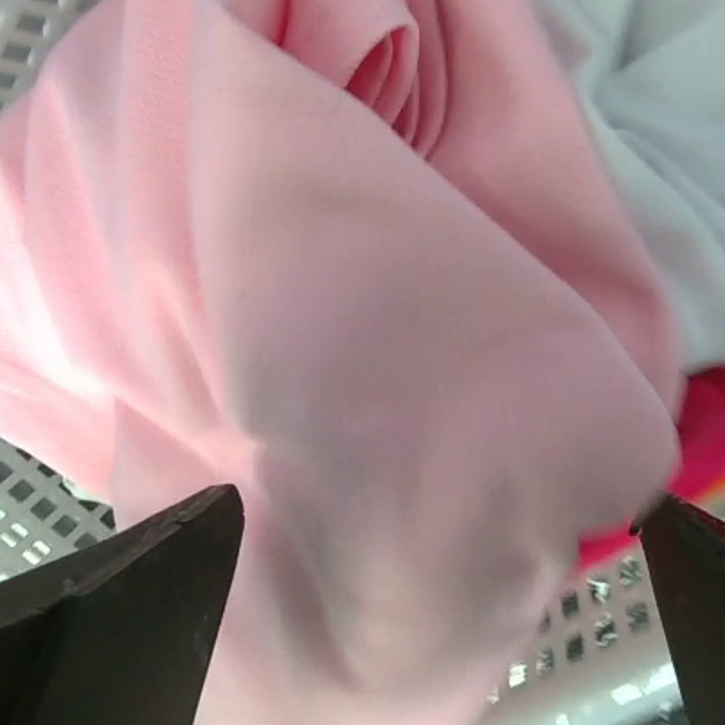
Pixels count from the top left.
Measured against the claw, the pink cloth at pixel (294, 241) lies left.
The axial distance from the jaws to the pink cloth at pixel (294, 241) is 0.023 m.
